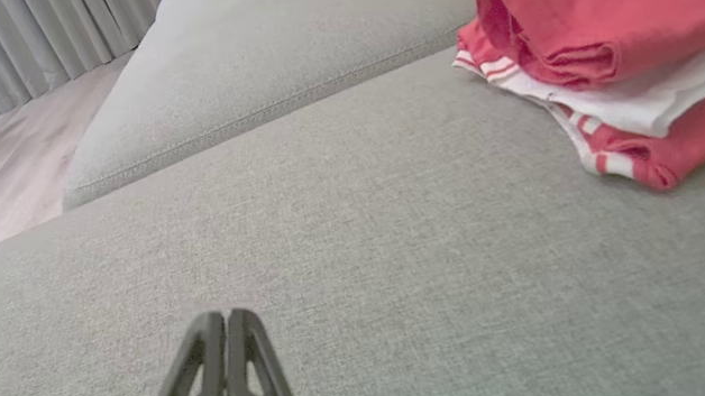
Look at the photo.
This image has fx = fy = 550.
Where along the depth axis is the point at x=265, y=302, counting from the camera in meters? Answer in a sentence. The image puts the point at x=265, y=302 at a depth of 0.230 meters.
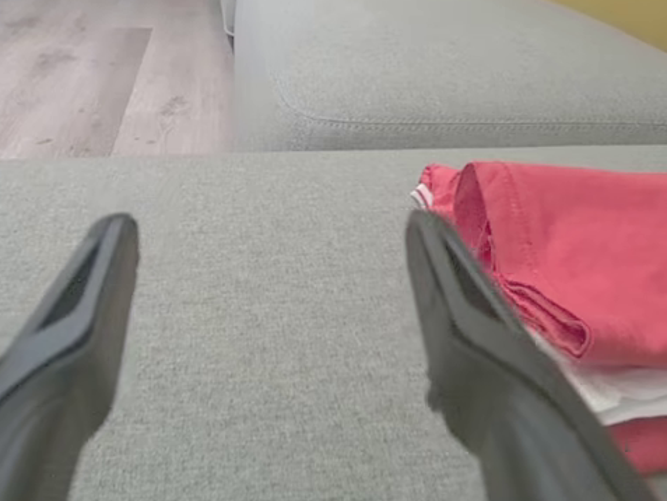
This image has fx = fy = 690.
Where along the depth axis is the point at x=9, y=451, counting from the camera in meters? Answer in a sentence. The image puts the point at x=9, y=451 at a depth of 0.064 meters.
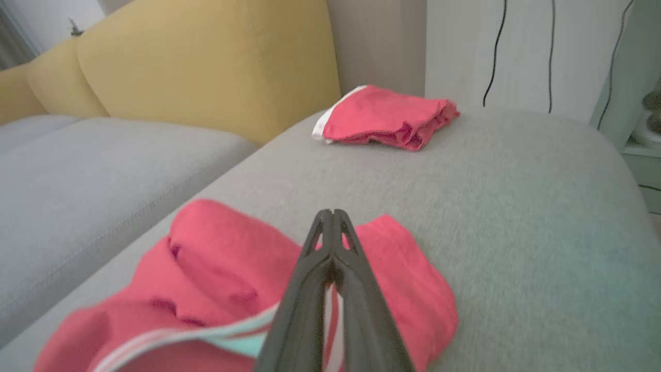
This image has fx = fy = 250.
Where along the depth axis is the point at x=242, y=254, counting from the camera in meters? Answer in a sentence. The image puts the point at x=242, y=254 at a depth of 0.124 meters.
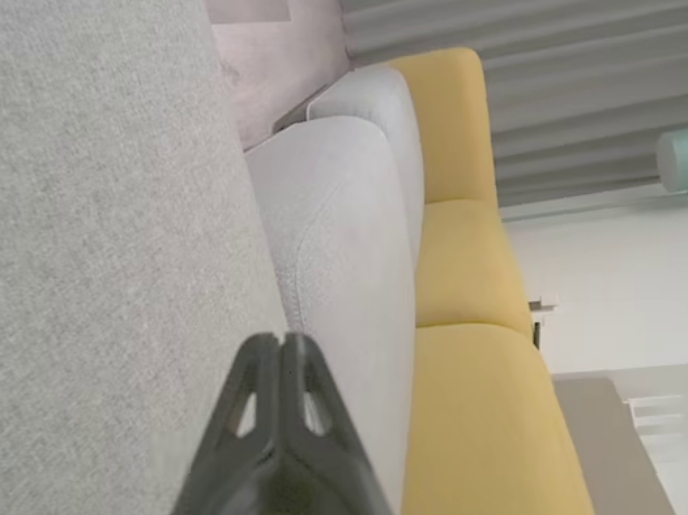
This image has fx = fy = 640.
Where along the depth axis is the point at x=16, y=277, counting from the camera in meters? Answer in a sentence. The image puts the point at x=16, y=277 at a depth of 0.161 meters.
